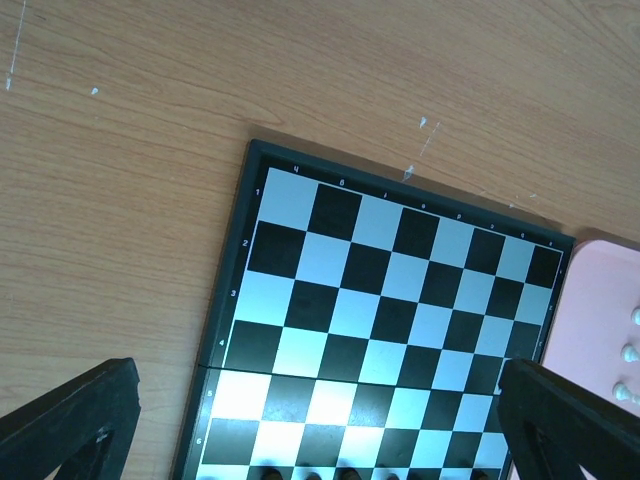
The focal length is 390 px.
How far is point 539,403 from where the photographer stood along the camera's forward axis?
7.7 centimetres

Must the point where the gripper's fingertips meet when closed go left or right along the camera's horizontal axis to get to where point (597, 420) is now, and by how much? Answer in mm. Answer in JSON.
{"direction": "right", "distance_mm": 44}

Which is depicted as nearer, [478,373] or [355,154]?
[355,154]

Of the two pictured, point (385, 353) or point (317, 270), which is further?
point (385, 353)

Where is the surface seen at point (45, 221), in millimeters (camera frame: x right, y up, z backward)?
(-152, 12, -217)

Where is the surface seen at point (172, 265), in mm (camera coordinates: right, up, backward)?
(-89, -15, -241)

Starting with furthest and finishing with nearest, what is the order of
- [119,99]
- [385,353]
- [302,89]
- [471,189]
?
[471,189]
[385,353]
[302,89]
[119,99]

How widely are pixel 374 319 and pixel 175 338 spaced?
0.132 m

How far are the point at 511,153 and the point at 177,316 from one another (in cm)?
28.0

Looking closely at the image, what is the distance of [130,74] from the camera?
0.221m

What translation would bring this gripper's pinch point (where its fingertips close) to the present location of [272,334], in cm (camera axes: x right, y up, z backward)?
(-2.9, -2.5, -15.5)

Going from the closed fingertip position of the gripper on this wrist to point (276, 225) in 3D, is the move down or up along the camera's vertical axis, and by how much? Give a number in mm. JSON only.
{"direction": "up", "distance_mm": 45}

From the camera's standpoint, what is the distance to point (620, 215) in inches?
14.26

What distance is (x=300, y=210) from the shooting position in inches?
9.70

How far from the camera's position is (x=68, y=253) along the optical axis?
222 millimetres

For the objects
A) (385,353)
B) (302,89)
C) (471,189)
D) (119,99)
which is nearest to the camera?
(119,99)

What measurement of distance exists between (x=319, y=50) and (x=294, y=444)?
264 millimetres

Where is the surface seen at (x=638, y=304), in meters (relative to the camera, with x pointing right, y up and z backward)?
(0.318, -0.062, -0.381)

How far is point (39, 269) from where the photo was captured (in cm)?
21.9

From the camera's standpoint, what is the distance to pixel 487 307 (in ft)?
0.995

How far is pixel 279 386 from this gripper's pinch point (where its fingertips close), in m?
0.174

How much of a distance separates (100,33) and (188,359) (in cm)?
19.8

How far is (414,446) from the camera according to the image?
0.976ft

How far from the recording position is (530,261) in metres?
0.312

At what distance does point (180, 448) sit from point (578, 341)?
0.352 m

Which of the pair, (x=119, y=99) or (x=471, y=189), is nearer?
(x=119, y=99)

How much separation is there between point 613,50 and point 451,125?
177 millimetres
